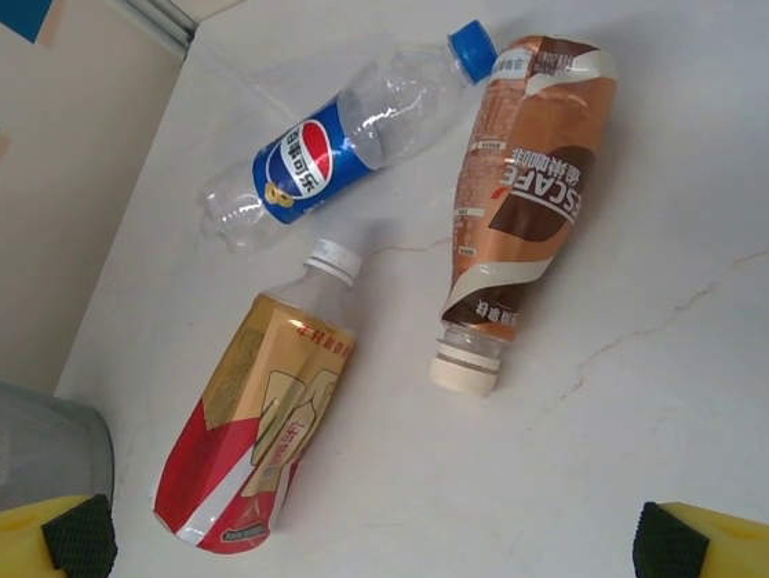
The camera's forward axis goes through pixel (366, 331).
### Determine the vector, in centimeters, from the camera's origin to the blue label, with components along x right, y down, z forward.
(-3.4, -10.7, 34.2)

